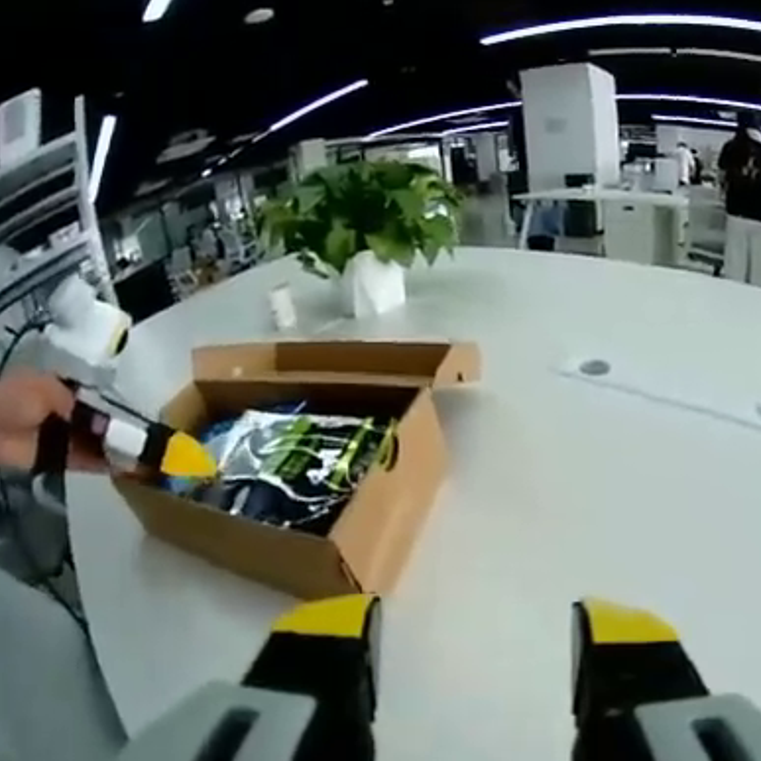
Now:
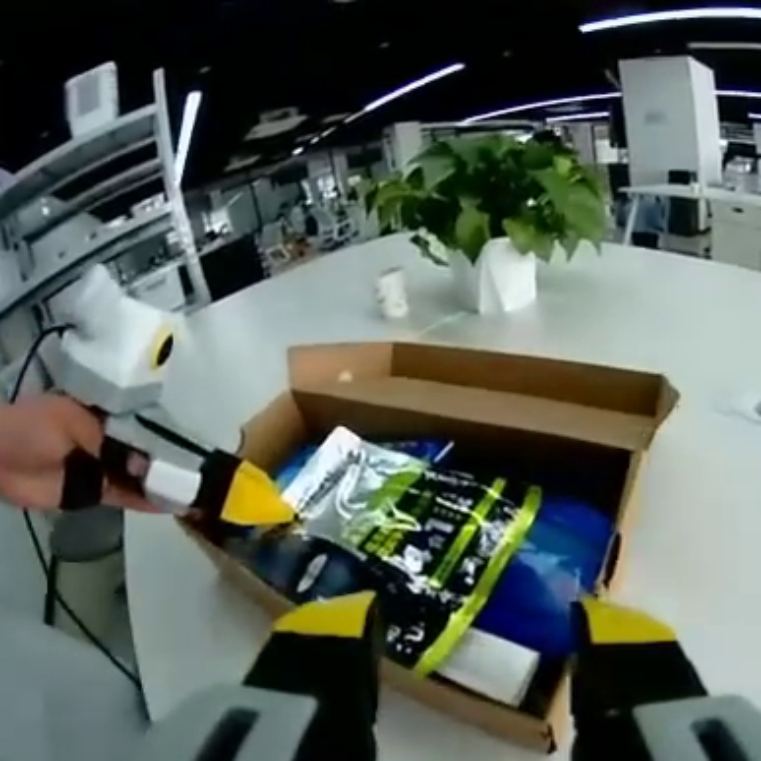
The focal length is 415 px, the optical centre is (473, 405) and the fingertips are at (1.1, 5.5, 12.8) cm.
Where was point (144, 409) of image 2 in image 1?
[102, 389]
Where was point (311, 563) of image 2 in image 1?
[237, 495]
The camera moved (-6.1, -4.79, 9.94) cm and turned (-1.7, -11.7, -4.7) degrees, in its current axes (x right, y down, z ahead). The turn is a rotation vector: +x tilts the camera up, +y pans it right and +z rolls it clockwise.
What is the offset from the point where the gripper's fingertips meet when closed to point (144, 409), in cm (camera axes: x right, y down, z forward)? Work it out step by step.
In image 1: (102, 389)
Lens distortion: too large to triangulate
Depth ≈ 21.0 cm
Right of the camera ≈ -21.7 cm
Down from the camera ≈ 0.3 cm
Offset = (right, down, depth) - fingertips = (-21.7, 0.3, 21.0) - (1.1, 5.5, 12.8) = (-22.8, -5.2, 8.2) cm
Between the fingers? no
